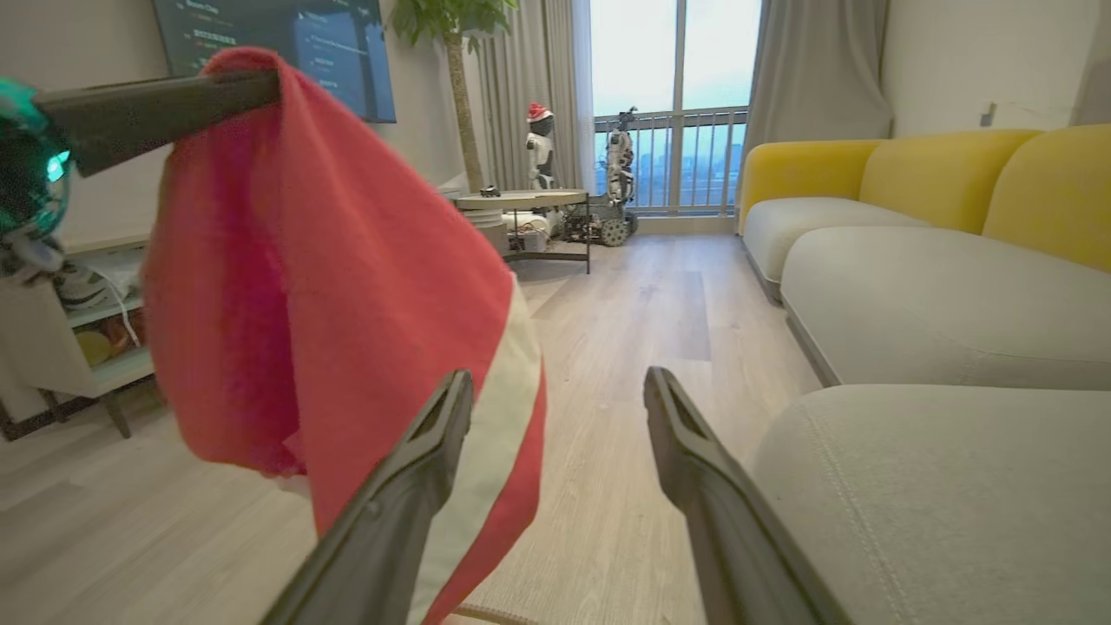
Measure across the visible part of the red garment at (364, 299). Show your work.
Actual size ~ 16.9 cm
Edges: (235, 464), (443, 200)
Apparent size = sqrt((443 - 235)**2 + (464 - 200)**2) = 336 px
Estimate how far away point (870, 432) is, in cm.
42.2
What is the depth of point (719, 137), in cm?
360.4
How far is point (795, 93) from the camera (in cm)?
308.4
